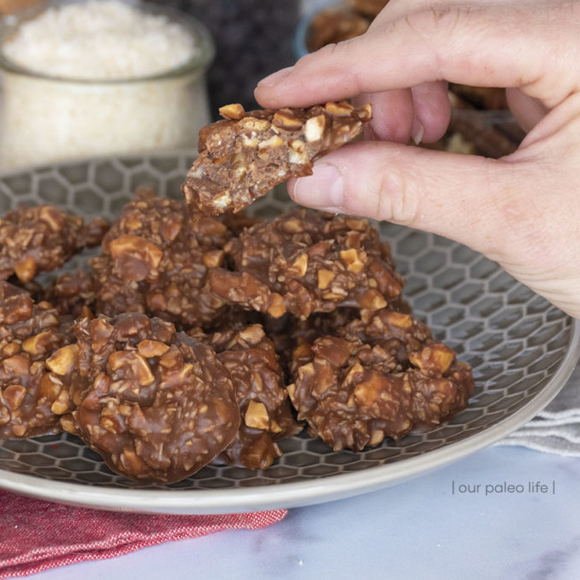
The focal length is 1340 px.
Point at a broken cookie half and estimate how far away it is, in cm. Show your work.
Location: (263, 150)
Opposite edges: (182, 188), (369, 105)
Size in pixels = √((369 − 182)² + (188 − 105)²) = 205 px
True size ≈ 5.6 cm
Depth = focal length × true size ÷ size in pixels = 1340 × 5.6 ÷ 205 = 36.6 cm
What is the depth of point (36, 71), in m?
0.52
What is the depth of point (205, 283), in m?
0.41
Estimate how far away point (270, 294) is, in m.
0.39
